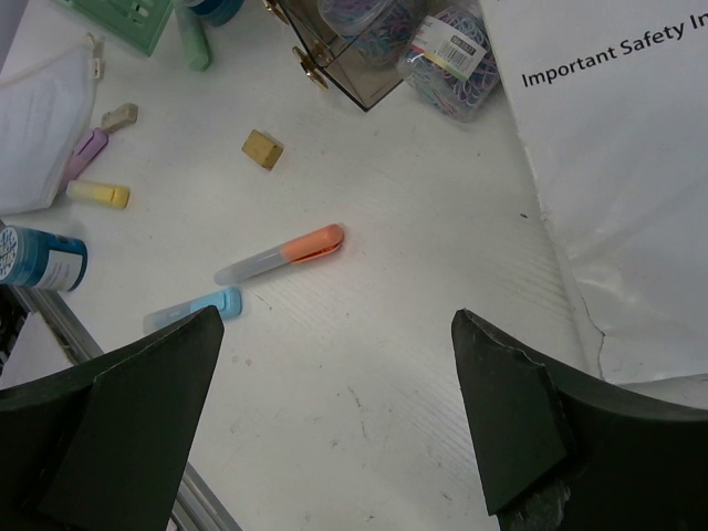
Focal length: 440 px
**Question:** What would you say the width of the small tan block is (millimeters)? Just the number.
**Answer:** 22

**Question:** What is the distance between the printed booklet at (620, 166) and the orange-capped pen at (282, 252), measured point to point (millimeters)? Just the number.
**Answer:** 221

